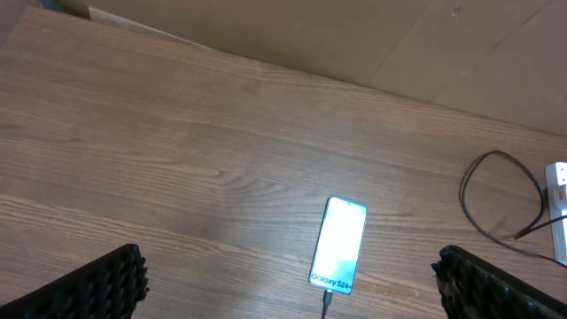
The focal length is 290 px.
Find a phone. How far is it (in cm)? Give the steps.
Pixel: (335, 260)
Endpoints: (329, 288), (348, 200)
Apparent size = sqrt((348 - 329)^2 + (288 - 200)^2) = 90 px
Physical size: about 15.6 cm
Depth = focal length * physical size / apparent size = 290 * 15.6 / 90 = 50.3 cm
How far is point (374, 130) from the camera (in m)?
0.597
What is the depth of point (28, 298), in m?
0.062
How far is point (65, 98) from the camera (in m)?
0.534
